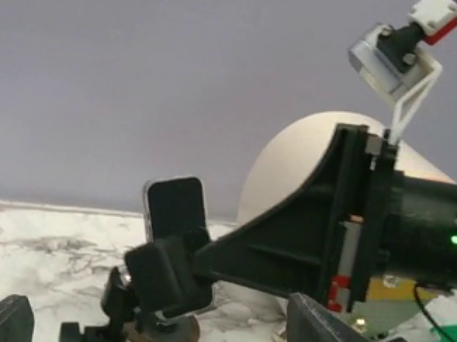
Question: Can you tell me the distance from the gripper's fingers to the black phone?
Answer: About 0.44 meters.

